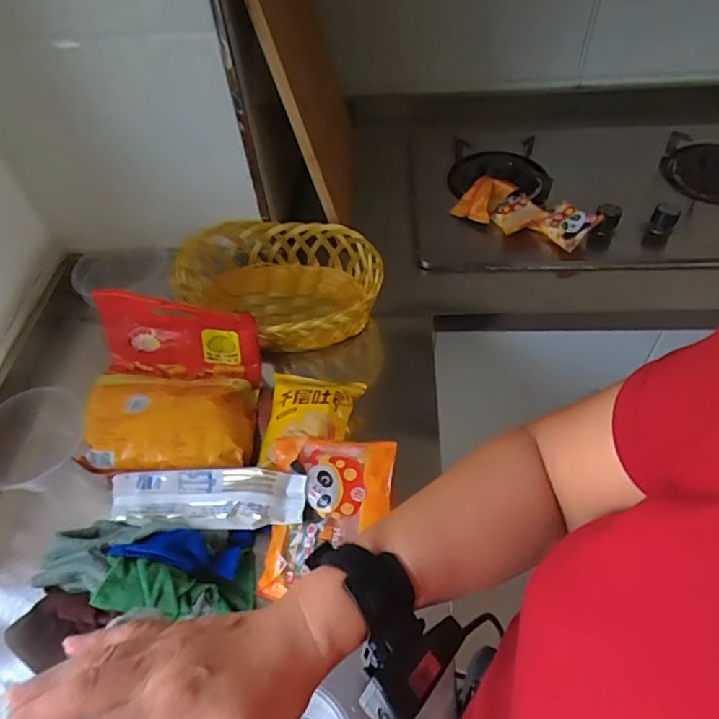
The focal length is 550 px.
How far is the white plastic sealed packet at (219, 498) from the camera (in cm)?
61.2
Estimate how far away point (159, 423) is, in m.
0.66
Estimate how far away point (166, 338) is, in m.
0.70
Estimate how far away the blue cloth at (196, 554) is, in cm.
59.0
